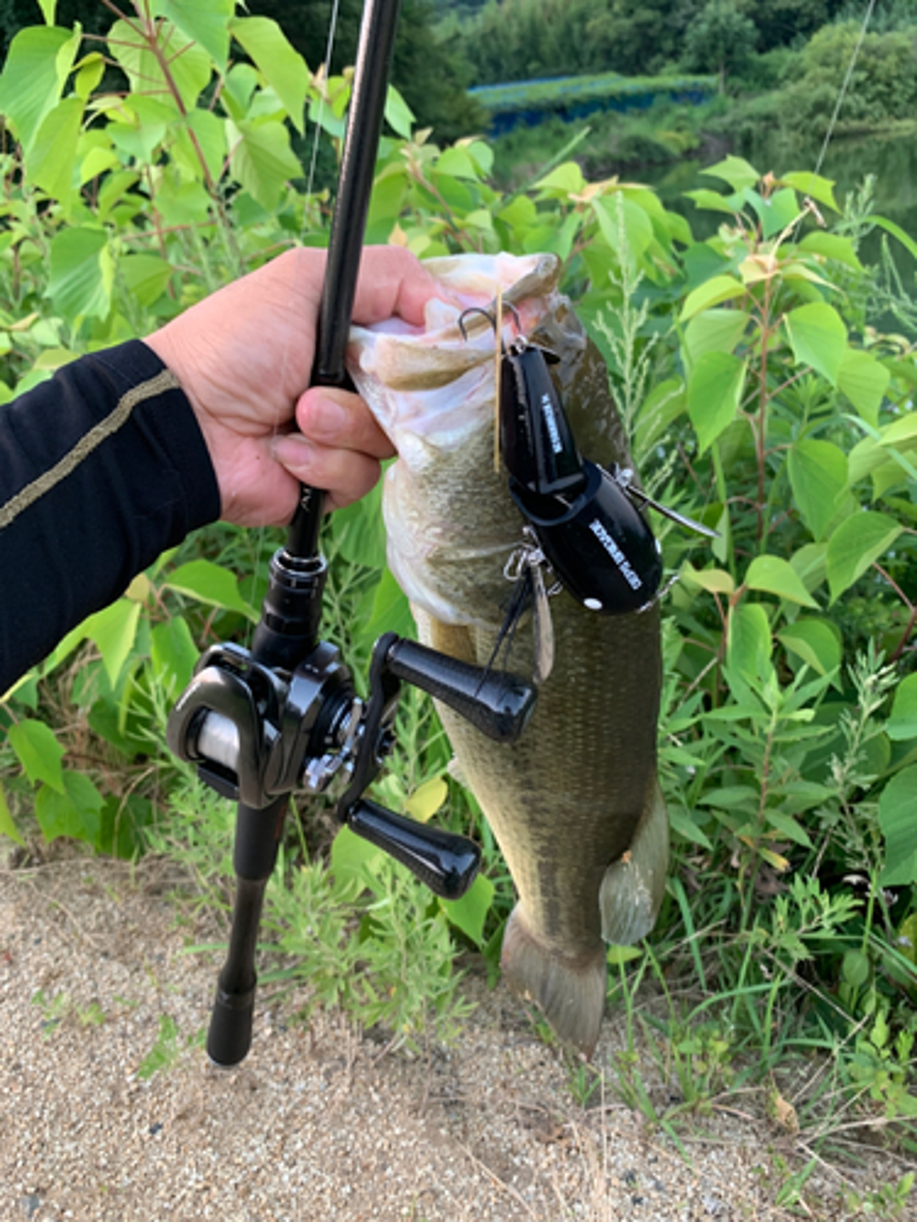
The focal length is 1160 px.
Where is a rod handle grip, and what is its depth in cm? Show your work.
Pixel: (468, 690)
Edges: (390, 651), (529, 717)
Size in pixels = √((529 - 390)² + (717 - 651)²) = 154 px
Real size ≈ 5.6 cm
Depth = focal length · real size / size in pixels = 1160 · 5.6 / 154 = 42.2 cm
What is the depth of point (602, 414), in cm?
49.3
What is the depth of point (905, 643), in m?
0.783
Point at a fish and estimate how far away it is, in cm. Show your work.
Pixel: (458, 607)
Edges: (443, 262), (590, 1054)
Size in pixels = √((590 - 443)² + (1054 - 262)²) = 806 px
Real size ≈ 37.2 cm
Depth = focal length · real size / size in pixels = 1160 · 37.2 / 806 = 53.5 cm
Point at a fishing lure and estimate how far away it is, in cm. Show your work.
Pixel: (573, 492)
Edges: (475, 306), (632, 609)
Size in pixels = √((632 - 475)² + (609 - 306)²) = 341 px
Real size ≈ 11.6 cm
Depth = focal length · real size / size in pixels = 1160 · 11.6 / 341 = 39.5 cm
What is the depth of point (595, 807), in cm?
57.3
